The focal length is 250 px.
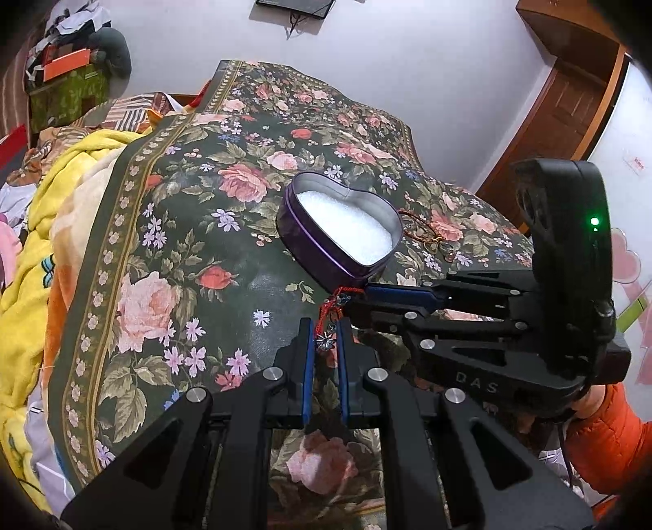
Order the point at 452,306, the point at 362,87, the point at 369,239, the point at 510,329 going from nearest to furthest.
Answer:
the point at 510,329
the point at 452,306
the point at 369,239
the point at 362,87

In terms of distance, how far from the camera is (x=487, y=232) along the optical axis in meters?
0.307

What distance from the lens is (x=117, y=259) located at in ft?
0.478

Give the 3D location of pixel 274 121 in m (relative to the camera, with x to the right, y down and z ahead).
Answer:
(-0.077, -0.205, 0.316)

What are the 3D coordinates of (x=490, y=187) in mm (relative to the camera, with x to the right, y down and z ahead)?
(1500, -691, 1883)

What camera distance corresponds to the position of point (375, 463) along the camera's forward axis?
0.100m

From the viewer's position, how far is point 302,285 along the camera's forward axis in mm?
159

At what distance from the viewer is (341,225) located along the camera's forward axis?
0.189m

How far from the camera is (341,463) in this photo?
97 mm

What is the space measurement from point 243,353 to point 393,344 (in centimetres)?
9.5

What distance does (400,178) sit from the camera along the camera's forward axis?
0.322 meters

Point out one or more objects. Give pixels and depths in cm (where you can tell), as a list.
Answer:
- small silver charm (326,343): 13.9 cm
- orange sleeve (603,440)
- tin (310,253): 16.6 cm
- yellow blanket (33,245)

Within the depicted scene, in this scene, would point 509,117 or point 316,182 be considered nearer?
point 316,182

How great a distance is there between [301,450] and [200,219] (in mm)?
161

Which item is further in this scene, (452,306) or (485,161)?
(485,161)

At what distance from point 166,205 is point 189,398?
0.525ft

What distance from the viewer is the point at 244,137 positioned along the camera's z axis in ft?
0.889
